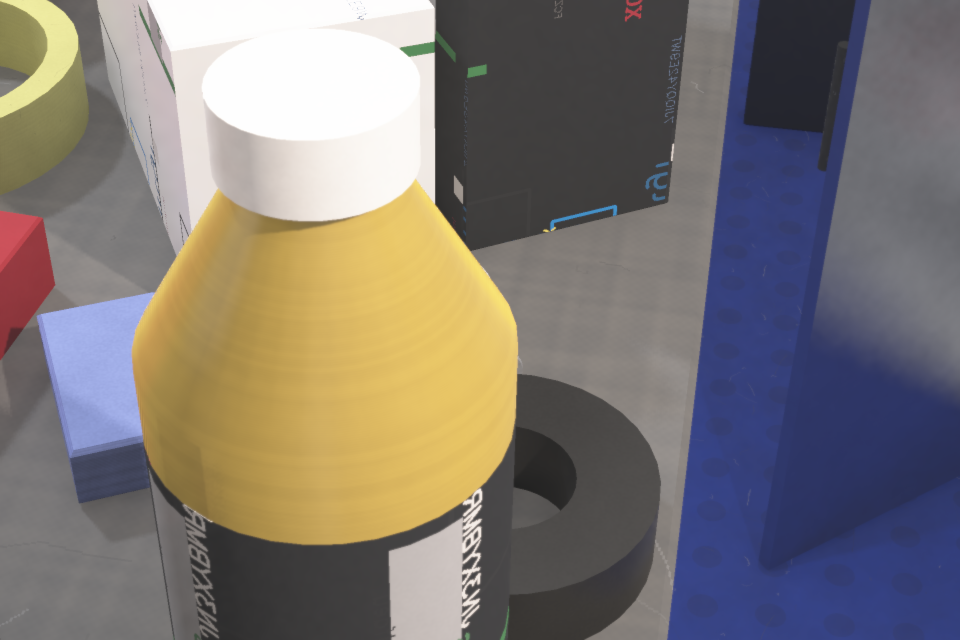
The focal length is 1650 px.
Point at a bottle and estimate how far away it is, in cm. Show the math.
Position in the image: (327, 370)
Endpoints: (135, 334), (516, 334)
Size in pixels = 516 - 135 = 381 px
True size: about 5.8 cm
Depth = focal length * true size / size in pixels = 1650 * 5.8 / 381 = 25.1 cm
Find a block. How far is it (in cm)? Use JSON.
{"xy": [97, 394], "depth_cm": 37.9}
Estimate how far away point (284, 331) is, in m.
0.23
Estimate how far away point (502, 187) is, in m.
0.44
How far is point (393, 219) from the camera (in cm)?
23.3
